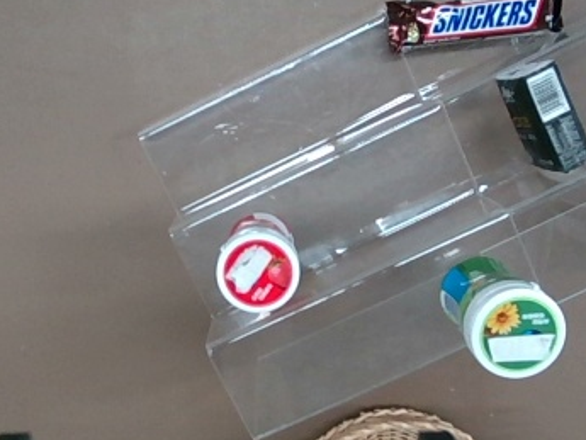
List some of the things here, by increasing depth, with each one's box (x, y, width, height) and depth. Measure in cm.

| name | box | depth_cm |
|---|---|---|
| white jar with green label | [440, 257, 126, 122] | 35.6 |
| white jar with red label | [216, 212, 85, 101] | 40.6 |

